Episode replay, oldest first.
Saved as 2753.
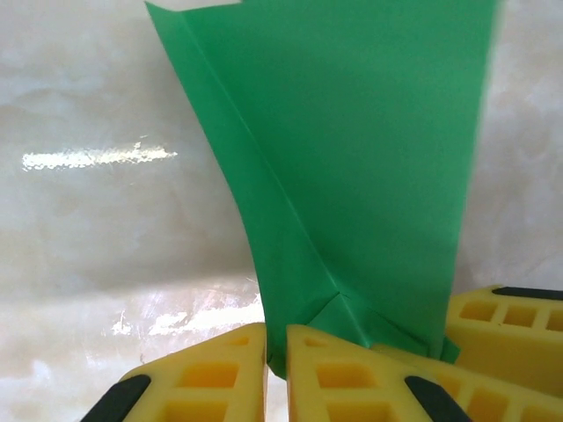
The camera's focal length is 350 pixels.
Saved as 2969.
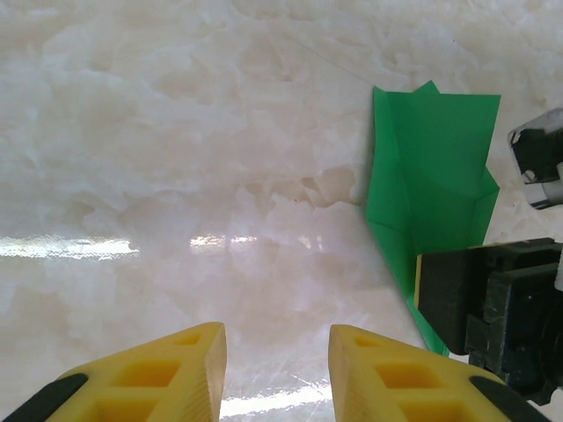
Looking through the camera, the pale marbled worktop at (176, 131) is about 19.9 cm away.
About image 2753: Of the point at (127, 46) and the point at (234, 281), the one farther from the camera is the point at (234, 281).
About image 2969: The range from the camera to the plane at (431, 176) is 24.6 cm.
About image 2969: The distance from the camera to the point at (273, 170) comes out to 21.6 cm.
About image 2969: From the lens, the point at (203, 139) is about 20.4 cm away.
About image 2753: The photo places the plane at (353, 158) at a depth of 11.3 cm.
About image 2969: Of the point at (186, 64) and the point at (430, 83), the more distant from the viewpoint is the point at (430, 83).
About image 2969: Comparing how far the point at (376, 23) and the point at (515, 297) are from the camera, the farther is the point at (376, 23).
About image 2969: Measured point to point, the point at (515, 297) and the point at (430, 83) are 18.1 cm apart.
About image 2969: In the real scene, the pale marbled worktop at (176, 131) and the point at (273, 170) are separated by 6.2 cm, point to point.
